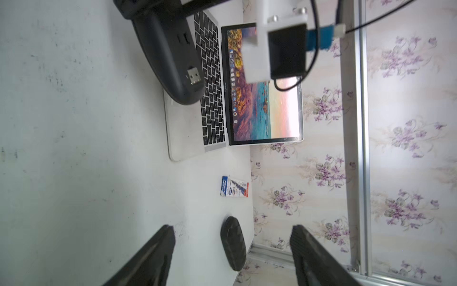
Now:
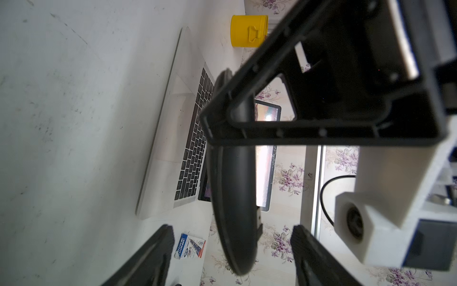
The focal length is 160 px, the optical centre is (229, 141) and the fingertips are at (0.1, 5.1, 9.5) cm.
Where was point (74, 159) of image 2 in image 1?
[93, 107]
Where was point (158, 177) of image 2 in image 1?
[179, 122]
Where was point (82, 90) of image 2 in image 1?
[71, 39]
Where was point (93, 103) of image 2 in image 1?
[88, 53]
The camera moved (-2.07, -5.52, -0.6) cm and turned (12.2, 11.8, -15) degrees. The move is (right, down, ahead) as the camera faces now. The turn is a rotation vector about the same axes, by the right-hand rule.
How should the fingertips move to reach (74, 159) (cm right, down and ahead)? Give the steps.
Match in image 1: (93, 107)
Lens distortion: small
With the camera's turn undone = (93, 107) rotated by (-12.2, -11.8, 15) degrees = (46, 94)
Disparity in y = 94 − 159 = -65 px
Pixels from centre = 94 − 141 = -47 px
Depth = (focal length × move down − pixels from centre × move ahead) / disparity = (160 × (-5.52) − (-47) × (-0.6)) / (-65) = (-883.2 − 28.2) / (-65) = -911.4 / (-65) = 14.0 cm
Right of the camera ≈ -13.6 cm
Down from the camera ≈ 1.4 cm
From the fingertips = (right, down, depth) − fingertips = (-13.6, 1.4, 14.0) − (0.1, 5.1, 9.5) = (-13.7, -3.7, 4.5) cm
Between the fingers? no
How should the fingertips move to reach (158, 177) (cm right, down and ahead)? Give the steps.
Match in image 1: (179, 122)
Lens distortion: small, but non-square pixels can throw off triangulation
Depth ≈ 25.6 cm
Right of the camera ≈ -11.4 cm
Down from the camera ≈ 5.3 cm
From the fingertips = (right, down, depth) − fingertips = (-11.4, 5.3, 25.6) − (0.1, 5.1, 9.5) = (-11.5, 0.2, 16.1) cm
Between the fingers? no
